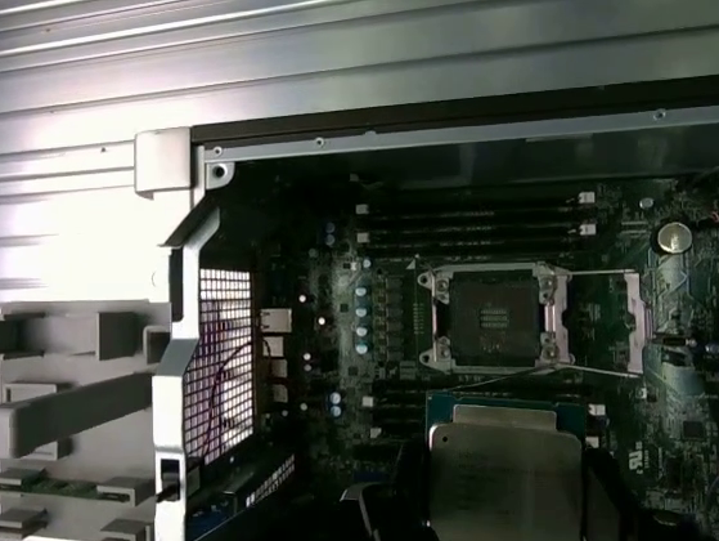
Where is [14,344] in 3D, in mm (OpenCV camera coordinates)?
(-291, 62, 419)

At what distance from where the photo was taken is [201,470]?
0.244 metres

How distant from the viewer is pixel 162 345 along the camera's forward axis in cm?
37.1

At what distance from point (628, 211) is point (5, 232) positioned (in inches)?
19.61

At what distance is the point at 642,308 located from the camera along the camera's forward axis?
271mm

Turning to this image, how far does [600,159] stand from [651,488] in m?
0.206

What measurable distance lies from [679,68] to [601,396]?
21.7 cm

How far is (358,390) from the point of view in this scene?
353 mm

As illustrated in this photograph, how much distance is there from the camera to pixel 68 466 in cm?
41.0

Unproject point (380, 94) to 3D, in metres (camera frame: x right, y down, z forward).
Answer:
(0.015, -0.130, 0.378)

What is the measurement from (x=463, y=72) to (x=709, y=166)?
165 millimetres

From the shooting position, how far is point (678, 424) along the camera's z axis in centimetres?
31.1

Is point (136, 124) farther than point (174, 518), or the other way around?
point (136, 124)

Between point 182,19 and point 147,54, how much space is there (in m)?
0.041

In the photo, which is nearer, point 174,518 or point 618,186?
point 174,518

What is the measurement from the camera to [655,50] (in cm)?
33.6

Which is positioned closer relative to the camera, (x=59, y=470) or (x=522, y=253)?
(x=522, y=253)

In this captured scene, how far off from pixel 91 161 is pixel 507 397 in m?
0.382

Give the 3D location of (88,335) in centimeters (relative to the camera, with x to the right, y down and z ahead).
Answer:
(-22.5, 5.4, 41.6)

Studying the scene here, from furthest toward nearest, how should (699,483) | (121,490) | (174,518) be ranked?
(121,490), (699,483), (174,518)

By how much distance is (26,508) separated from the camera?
1.348ft

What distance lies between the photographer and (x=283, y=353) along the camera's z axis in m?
0.344

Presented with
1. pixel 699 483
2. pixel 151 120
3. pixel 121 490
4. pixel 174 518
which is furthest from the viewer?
pixel 151 120
